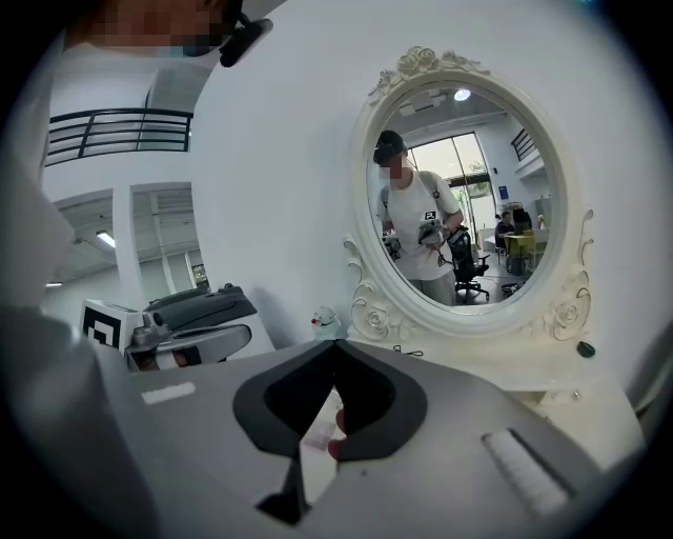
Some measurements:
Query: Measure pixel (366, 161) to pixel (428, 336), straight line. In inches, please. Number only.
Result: 18.7
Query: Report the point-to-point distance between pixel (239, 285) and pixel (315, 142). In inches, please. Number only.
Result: 39.1
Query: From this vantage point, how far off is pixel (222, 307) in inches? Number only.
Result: 19.6
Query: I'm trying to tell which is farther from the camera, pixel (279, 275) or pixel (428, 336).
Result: pixel (279, 275)
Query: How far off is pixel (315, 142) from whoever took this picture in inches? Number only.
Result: 17.2
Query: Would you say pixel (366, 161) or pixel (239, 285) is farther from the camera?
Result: pixel (239, 285)
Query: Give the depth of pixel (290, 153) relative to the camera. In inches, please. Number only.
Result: 19.6
